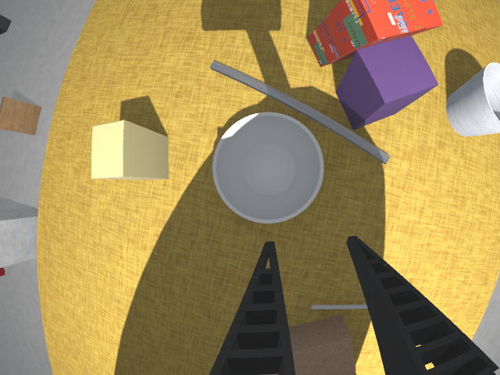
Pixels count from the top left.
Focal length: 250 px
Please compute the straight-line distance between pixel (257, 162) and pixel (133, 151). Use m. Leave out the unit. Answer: 0.12
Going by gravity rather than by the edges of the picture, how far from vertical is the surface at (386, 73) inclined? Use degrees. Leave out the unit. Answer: 90
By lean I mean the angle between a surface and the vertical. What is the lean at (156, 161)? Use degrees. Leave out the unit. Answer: 0
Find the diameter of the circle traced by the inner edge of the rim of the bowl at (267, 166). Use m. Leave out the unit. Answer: 0.10
